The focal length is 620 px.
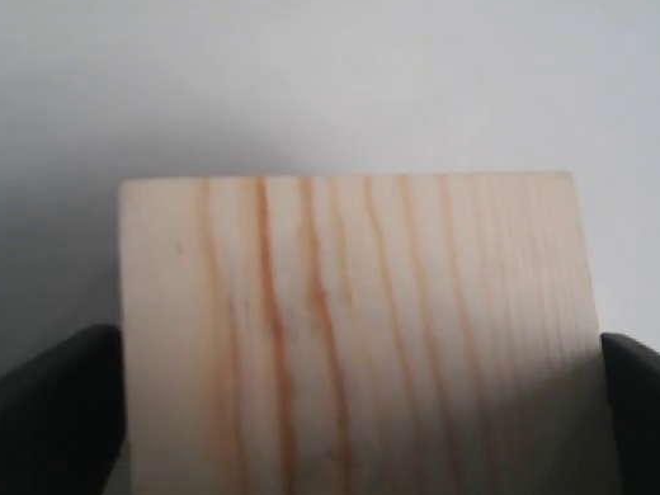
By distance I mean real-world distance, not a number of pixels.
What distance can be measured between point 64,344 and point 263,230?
4.2 cm

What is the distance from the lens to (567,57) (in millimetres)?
212

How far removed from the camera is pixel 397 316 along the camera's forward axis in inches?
3.86

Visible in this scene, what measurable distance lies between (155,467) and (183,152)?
10.1 cm

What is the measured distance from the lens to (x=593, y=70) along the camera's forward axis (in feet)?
0.703

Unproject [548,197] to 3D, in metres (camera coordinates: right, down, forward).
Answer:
(0.039, -0.009, 0.111)

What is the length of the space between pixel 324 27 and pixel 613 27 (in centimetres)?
10.9

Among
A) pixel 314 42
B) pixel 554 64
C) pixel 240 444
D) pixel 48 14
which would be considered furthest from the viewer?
pixel 554 64

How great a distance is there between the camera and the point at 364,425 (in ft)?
0.307

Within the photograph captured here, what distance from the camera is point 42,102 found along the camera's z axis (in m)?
0.159

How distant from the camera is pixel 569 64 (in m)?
0.211

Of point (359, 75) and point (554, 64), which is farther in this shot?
point (554, 64)

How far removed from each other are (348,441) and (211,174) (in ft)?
0.321

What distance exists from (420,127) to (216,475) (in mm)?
132

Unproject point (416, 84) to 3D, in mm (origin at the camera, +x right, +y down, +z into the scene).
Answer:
(27, -51, 193)

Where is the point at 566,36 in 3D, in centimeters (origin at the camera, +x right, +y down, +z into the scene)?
(8.1, -7.3, 21.2)

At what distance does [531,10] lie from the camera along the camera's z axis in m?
0.209

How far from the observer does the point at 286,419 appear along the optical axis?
9.1cm

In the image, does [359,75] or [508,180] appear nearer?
[508,180]

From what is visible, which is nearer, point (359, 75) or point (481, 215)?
point (481, 215)

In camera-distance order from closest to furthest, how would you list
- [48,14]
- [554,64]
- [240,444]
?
1. [240,444]
2. [48,14]
3. [554,64]

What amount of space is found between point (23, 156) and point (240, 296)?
94mm

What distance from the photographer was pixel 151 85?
16.8 centimetres
